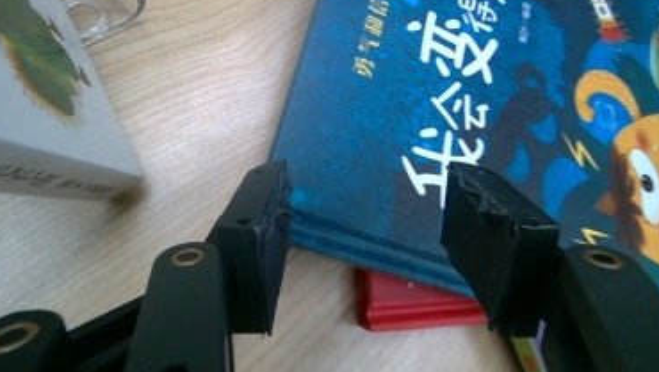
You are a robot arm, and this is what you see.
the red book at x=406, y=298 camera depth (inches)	6
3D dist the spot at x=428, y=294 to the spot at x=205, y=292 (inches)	4
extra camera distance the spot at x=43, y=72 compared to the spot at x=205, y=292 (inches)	1
